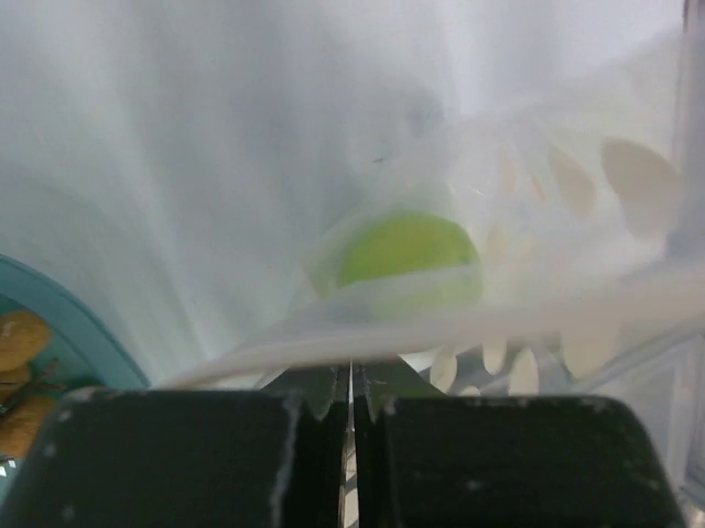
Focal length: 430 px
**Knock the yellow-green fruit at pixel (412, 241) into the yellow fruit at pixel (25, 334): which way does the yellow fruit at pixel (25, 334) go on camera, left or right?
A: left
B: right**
A

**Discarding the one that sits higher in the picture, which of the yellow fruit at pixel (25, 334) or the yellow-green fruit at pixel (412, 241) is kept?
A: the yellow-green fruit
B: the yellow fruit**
B

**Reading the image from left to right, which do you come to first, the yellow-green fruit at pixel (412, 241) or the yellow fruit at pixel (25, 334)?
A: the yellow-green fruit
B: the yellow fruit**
B

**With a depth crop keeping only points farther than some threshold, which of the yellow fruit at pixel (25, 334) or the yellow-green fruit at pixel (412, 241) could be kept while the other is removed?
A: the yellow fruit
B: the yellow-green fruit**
B

